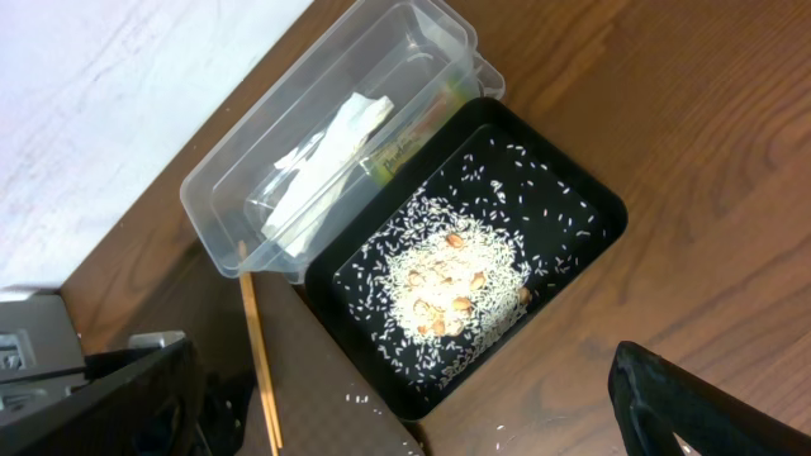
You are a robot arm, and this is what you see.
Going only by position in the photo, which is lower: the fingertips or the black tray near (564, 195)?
The fingertips
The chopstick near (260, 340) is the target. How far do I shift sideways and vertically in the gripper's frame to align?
Left by 16.5 centimetres, then down by 24.4 centimetres
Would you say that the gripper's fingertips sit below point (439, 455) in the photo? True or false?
False
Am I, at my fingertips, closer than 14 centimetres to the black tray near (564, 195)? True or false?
False
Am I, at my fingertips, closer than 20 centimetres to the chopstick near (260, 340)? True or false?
False
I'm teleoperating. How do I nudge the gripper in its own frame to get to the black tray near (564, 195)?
Right by 15.1 centimetres, then down by 6.3 centimetres, then forward by 29.3 centimetres
